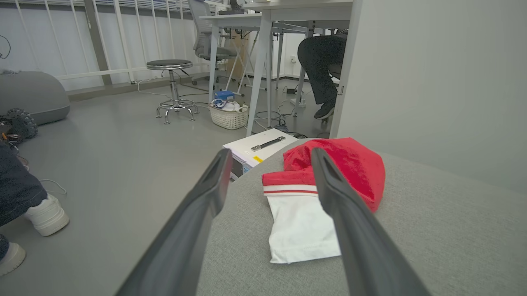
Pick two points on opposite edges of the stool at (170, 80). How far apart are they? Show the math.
Actual span ≈ 40.5 cm
Opposite edges: (168, 59), (175, 111)
Span in the image = √((175 - 168)² + (111 - 59)²) = 52 px
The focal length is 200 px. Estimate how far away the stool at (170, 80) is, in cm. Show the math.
Distance = focal length · actual span / span in the image = 200 · 40.5 / 52 = 155.8 cm
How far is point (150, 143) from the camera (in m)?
1.347
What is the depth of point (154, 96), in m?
2.483
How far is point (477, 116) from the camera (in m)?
0.523
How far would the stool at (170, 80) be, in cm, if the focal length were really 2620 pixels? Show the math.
Distance = focal length · actual span / span in the image = 2620 · 40.5 / 52 = 2040.6 cm
